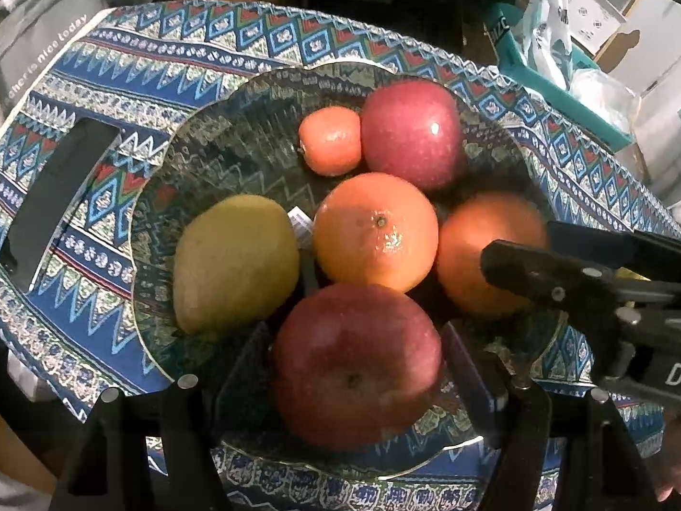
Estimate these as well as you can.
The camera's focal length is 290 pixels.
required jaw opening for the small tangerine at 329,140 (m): 0.038
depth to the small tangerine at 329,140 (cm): 16.7
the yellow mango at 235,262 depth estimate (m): 0.112
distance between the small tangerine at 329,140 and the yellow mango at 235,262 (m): 0.094
